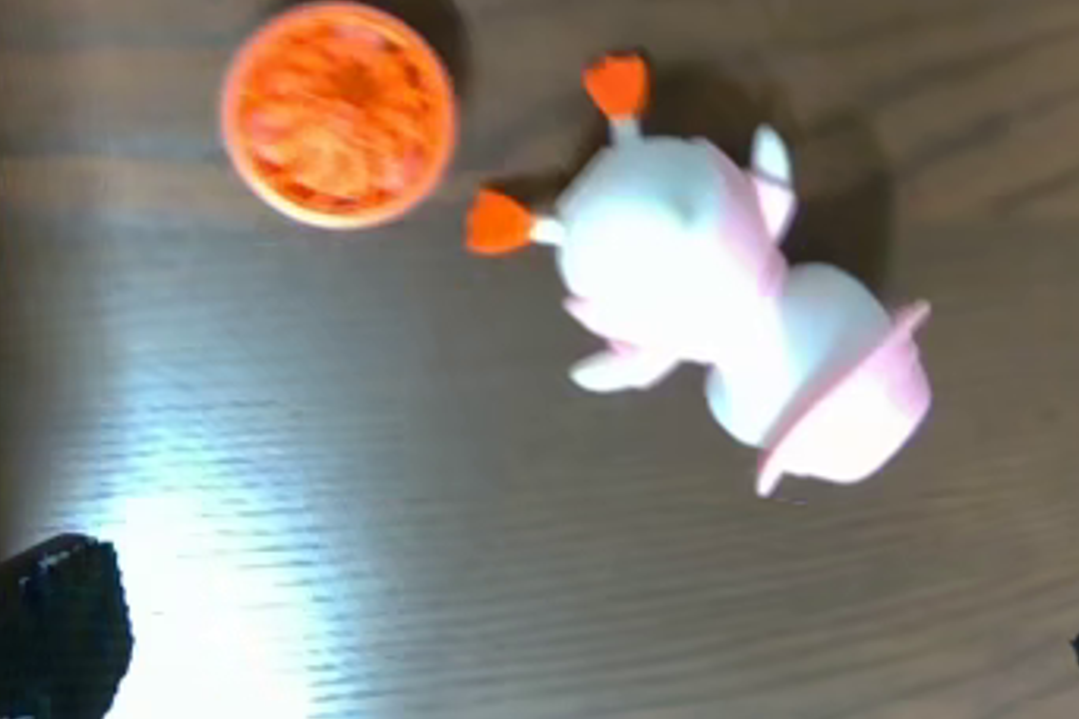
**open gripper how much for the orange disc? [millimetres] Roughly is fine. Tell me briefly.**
Best guess: 52 millimetres.

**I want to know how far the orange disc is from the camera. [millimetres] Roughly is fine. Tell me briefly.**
About 234 millimetres from the camera.

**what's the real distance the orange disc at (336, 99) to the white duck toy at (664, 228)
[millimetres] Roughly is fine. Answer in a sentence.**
It comes to 81 millimetres.

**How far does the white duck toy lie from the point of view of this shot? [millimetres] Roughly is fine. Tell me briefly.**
236 millimetres, roughly.

